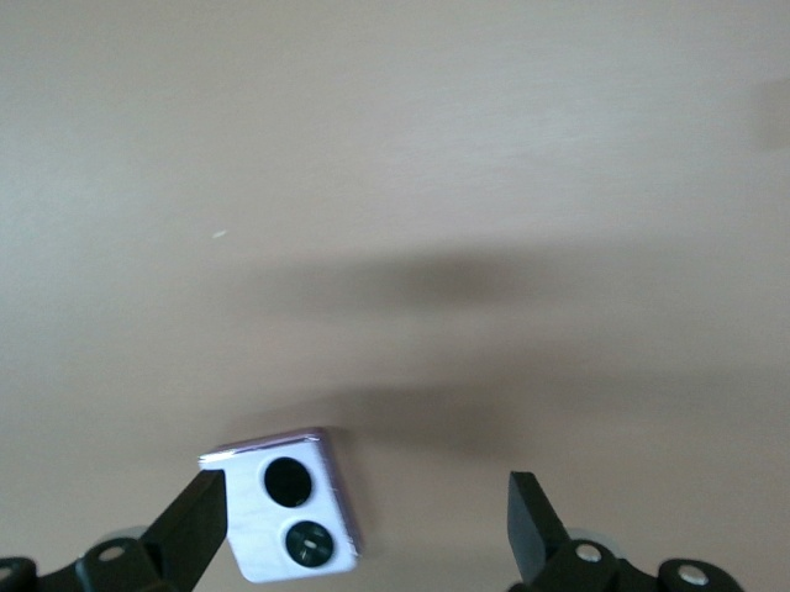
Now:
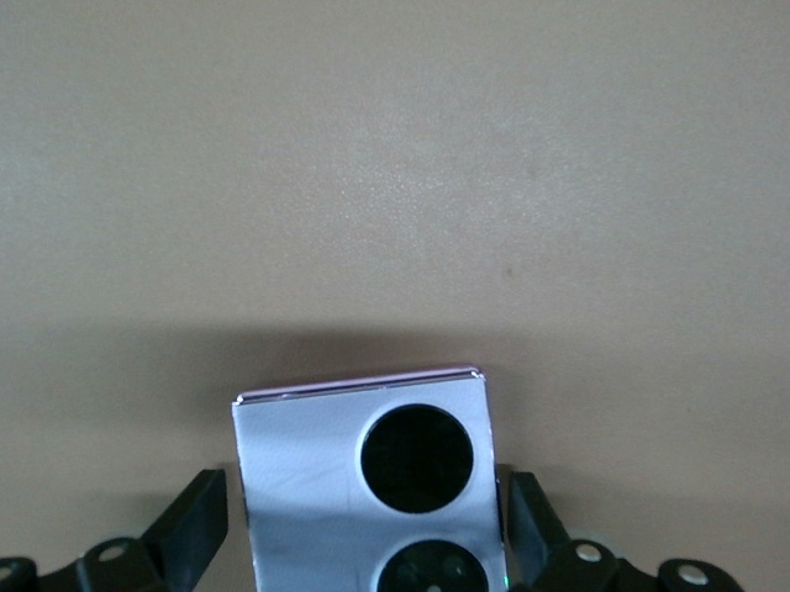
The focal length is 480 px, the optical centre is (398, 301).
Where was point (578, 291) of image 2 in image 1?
[365, 383]
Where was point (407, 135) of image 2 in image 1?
[258, 311]
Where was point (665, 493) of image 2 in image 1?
[436, 485]
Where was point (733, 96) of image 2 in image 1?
[433, 262]
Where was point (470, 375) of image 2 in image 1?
[306, 438]
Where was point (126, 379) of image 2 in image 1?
[156, 447]
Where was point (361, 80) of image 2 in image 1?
[228, 286]
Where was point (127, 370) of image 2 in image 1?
[155, 443]
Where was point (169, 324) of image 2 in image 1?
[168, 420]
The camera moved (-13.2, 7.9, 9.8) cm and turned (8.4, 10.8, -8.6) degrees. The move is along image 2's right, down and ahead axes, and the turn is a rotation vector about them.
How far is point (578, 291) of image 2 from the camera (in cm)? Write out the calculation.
Same point in image 1: (365, 383)
Lens distortion: small
Corrected for the turn = (365, 383) rotated by (-8.4, -10.8, 8.6) degrees = (250, 449)
Parallax in x = 250 − 578 = -328 px
Pixels from centre = 250 − 398 = -148 px
Depth = (focal length × move right − pixels from centre × move ahead) ÷ parallax = (480 × (-13.2) − (-148) × 9.8) ÷ (-328) = (-6336 − (-1450.4)) ÷ (-328) = -4885.6 ÷ (-328) = 14.9 cm
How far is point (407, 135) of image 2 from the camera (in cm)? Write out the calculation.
Same point in image 1: (258, 311)
Lens distortion: small
Corrected for the turn = (258, 311) rotated by (-8.4, -10.8, 8.6) degrees = (145, 355)
Parallax in x = 145 − 407 = -262 px
Pixels from centre = 145 − 398 = -253 px
Depth = (focal length × move right − pixels from centre × move ahead) ÷ parallax = (480 × (-13.2) − (-253) × 9.8) ÷ (-262) = (-6336 − (-2479.4)) ÷ (-262) = -3856.6 ÷ (-262) = 14.7 cm
